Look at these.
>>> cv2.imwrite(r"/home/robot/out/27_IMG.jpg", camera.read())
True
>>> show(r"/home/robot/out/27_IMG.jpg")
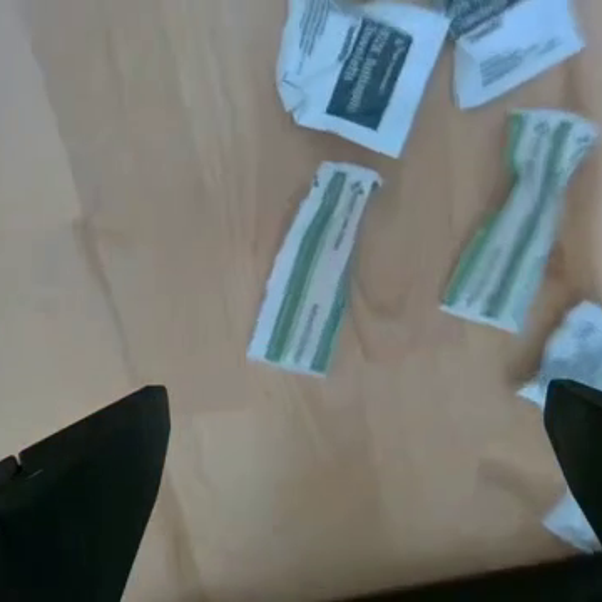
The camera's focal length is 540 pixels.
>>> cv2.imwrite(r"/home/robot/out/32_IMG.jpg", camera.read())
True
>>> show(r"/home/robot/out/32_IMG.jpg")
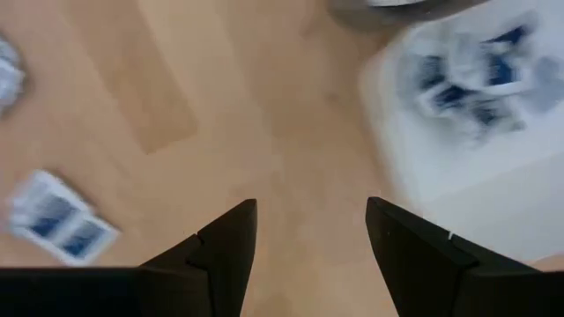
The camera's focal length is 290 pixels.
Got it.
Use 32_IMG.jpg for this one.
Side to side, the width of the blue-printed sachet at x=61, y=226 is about 7.5 cm.
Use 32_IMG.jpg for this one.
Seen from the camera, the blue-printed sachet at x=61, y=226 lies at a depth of 22.0 cm.
